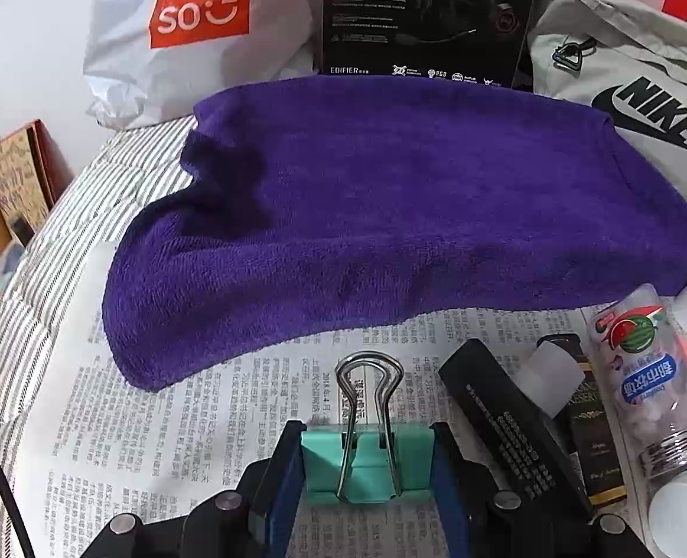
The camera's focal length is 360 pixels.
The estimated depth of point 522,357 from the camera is 13.9 centimetres.
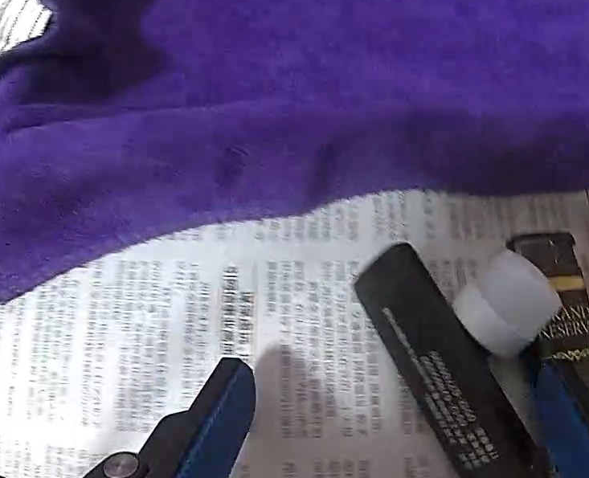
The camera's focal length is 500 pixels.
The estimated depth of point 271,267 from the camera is 14.4 centimetres.
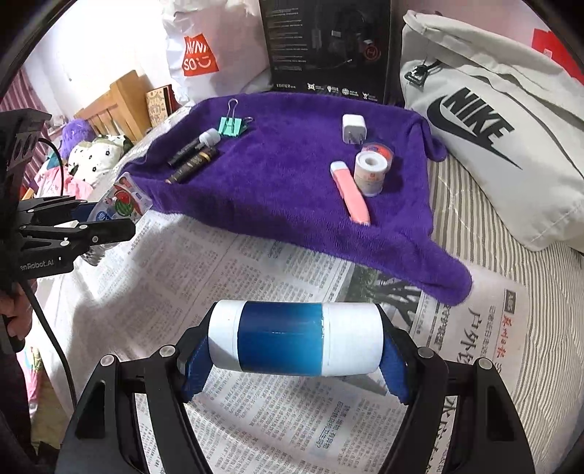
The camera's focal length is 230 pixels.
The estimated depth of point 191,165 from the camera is 23.4 centimetres.
